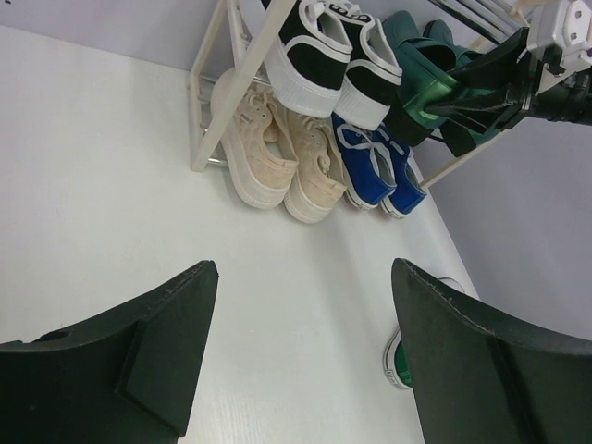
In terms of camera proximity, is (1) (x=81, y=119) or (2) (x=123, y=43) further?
(2) (x=123, y=43)

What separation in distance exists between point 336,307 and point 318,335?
5.8cm

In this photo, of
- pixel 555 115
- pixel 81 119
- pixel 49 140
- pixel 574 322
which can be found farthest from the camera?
pixel 574 322

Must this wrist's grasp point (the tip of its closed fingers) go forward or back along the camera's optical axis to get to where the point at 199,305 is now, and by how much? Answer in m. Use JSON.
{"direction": "back", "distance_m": 0.025}

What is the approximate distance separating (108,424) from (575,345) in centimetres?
8.8

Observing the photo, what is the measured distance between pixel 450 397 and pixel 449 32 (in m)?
0.708

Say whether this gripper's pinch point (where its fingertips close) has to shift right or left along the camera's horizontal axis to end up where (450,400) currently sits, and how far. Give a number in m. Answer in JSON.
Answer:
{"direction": "right", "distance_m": 0.036}

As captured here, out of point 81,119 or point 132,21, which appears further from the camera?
point 132,21

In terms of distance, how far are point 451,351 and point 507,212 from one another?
801mm

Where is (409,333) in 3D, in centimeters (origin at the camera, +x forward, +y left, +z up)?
(12.3, -3.7, -3.8)

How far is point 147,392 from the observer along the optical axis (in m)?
0.085

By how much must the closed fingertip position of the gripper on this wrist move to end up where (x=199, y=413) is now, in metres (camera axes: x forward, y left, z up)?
(0.243, 0.112, -0.189)

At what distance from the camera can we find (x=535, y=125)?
2.391 feet

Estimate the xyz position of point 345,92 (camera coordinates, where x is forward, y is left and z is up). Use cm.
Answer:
(42.5, -5.3, 15.3)

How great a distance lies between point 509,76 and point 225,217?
0.403m

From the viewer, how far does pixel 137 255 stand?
43.7 cm

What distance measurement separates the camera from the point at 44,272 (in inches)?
14.86

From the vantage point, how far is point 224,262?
494 millimetres

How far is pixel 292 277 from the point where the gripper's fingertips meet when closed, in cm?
39.9

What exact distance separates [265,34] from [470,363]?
37.1cm

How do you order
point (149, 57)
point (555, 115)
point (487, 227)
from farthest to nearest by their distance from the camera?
point (487, 227), point (149, 57), point (555, 115)

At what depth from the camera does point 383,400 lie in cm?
52.4

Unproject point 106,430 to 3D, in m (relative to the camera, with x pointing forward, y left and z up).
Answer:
(0.072, 0.039, -0.042)

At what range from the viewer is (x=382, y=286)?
0.636 meters

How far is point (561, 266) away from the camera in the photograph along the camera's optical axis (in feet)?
2.282

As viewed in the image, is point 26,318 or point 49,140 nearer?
point 26,318

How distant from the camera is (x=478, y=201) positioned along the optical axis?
2.697ft
